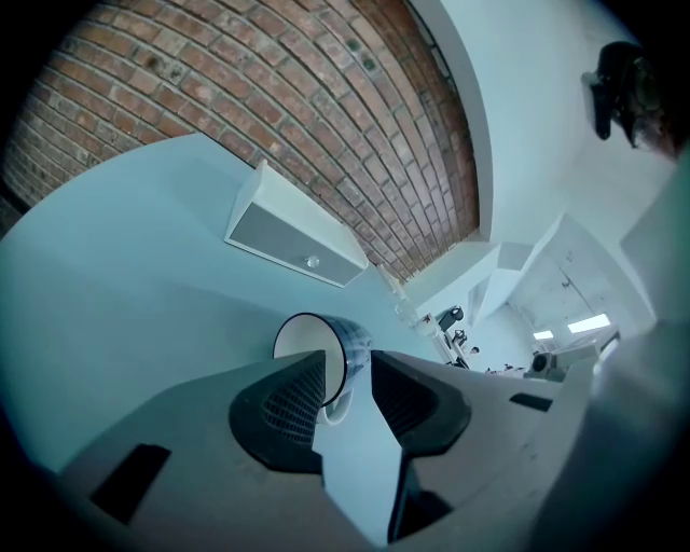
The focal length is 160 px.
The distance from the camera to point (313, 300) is 0.25 m.
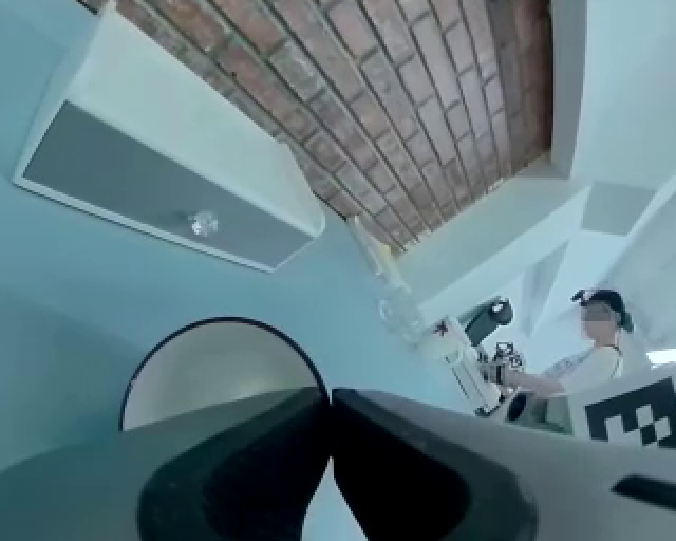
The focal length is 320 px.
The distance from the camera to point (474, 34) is 0.52 m.
